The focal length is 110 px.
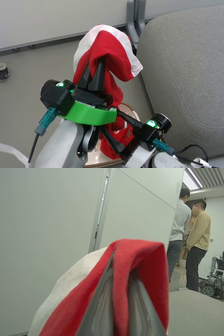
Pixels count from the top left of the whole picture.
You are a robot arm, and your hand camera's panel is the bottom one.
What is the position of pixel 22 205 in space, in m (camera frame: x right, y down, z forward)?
(-0.443, -0.230, 0.554)

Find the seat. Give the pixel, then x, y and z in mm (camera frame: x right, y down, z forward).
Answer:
(201, 312), at (544, 372, 656)

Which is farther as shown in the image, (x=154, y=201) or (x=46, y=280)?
(x=154, y=201)

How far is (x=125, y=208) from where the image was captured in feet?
3.049

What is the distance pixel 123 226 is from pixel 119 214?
0.103 meters

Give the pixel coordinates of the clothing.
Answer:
[140, 256]

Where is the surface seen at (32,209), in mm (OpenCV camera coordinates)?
(-410, -217, 582)

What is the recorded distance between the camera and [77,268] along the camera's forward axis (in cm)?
11.2

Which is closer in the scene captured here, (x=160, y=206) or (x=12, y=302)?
(x=12, y=302)

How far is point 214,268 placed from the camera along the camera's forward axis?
2294 mm

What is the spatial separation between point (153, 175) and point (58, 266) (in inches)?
45.32

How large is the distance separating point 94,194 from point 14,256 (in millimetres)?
589

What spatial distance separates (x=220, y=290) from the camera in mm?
2010

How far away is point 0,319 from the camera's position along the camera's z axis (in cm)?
59.2

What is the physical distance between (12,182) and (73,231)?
36.4 centimetres

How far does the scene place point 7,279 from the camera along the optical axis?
583mm

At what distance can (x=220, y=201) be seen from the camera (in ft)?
10.513

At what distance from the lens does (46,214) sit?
62.6 cm

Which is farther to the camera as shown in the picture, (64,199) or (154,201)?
(154,201)
